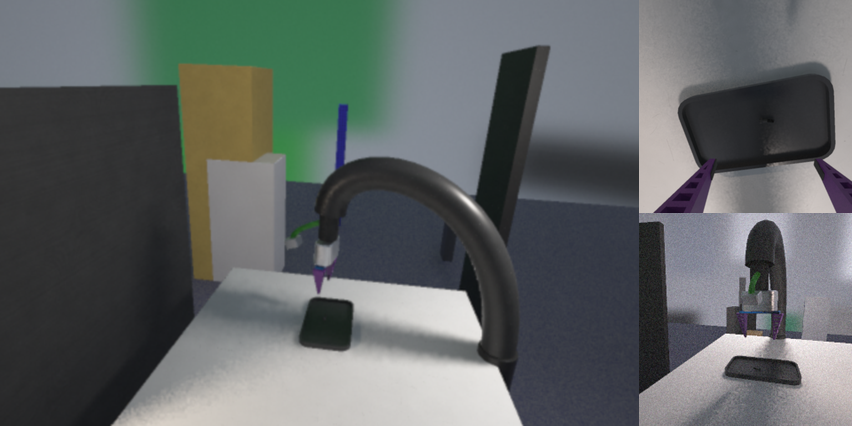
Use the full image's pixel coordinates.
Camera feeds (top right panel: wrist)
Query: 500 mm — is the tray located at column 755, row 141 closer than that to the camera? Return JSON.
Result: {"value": true}
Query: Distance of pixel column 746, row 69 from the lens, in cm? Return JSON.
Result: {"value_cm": 19.8}
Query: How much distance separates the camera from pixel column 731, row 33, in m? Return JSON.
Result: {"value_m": 0.185}
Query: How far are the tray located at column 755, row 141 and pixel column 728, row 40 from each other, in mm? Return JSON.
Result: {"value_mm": 147}
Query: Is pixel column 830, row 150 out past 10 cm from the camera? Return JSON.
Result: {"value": true}
